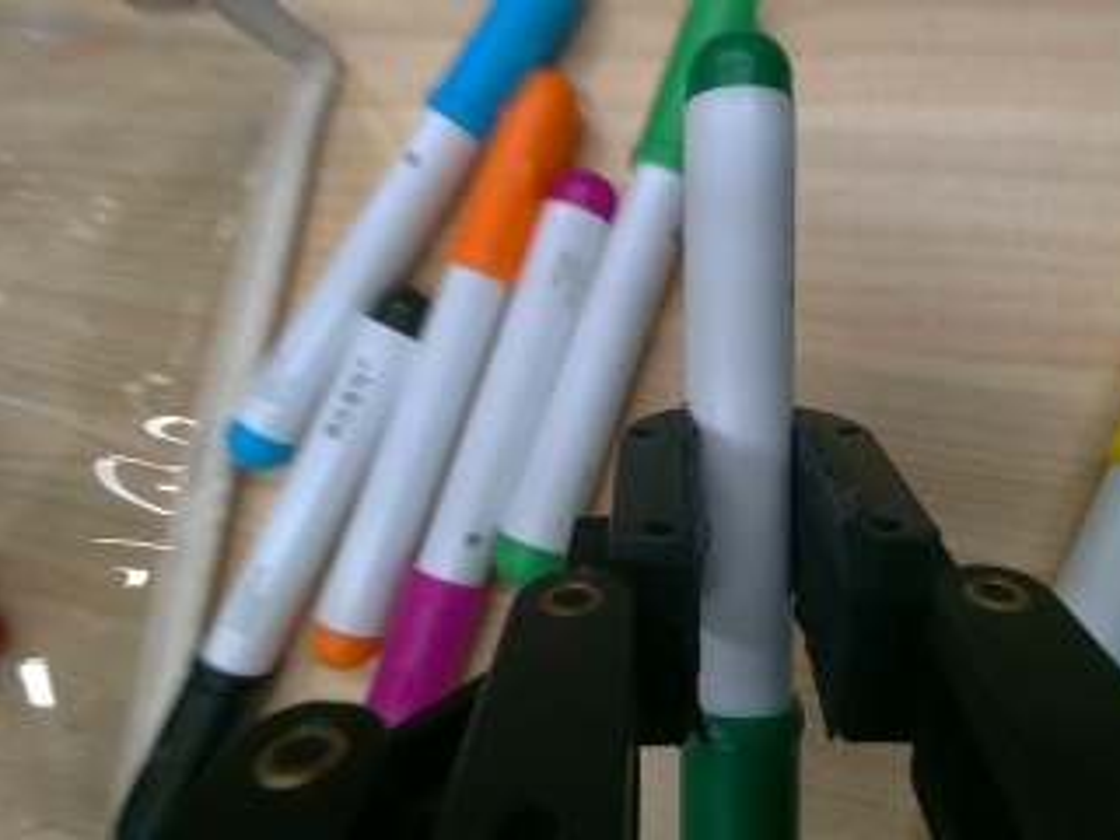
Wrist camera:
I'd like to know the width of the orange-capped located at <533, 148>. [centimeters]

1.5 centimeters

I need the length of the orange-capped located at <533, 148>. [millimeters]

46 millimeters

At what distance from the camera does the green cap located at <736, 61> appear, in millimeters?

93 millimeters

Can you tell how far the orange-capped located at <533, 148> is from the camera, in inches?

6.3 inches

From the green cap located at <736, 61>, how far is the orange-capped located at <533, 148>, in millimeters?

79 millimeters

